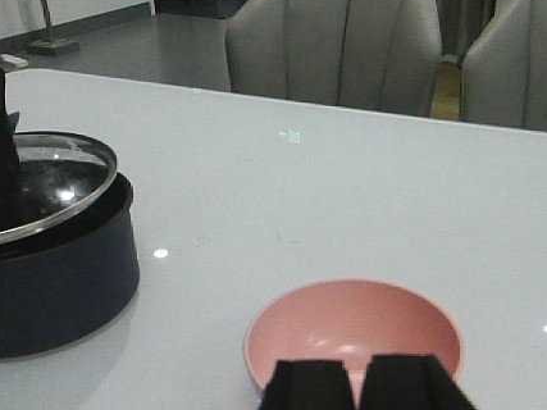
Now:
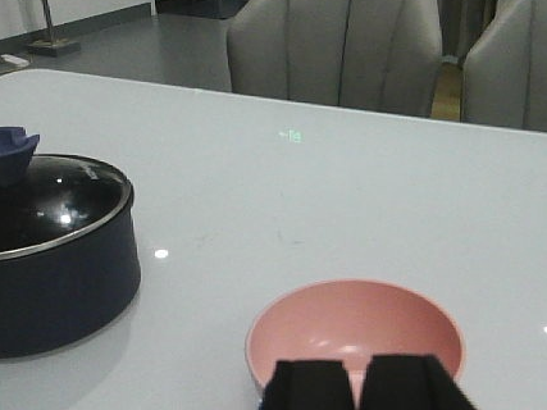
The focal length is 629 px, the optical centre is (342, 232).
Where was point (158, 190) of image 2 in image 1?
[156, 189]
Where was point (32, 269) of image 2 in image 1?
[30, 269]
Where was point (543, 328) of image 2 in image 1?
[543, 327]
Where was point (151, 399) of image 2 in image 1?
[150, 399]
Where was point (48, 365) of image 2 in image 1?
[46, 366]
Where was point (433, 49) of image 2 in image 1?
[432, 48]
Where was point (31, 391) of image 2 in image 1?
[29, 391]
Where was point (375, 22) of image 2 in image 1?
[375, 21]
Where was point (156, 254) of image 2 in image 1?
[156, 254]
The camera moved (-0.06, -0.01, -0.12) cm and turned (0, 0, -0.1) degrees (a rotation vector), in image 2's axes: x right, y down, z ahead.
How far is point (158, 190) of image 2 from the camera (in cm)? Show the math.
In image 1: (156, 189)
Lens distortion: small
Without the rotation = (156, 189) rotated by (0, 0, 0.1) degrees = (156, 189)
Parallax in x = 156 − 158 = -2 px, too small to triangulate
Estimated depth ≈ 69.5 cm
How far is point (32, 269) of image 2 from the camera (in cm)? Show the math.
In image 1: (30, 269)
Lens distortion: small
Without the rotation = (30, 269) rotated by (0, 0, 0.1) degrees = (30, 268)
Parallax in x = 30 − 32 = -2 px, too small to triangulate
Estimated depth ≈ 41.9 cm
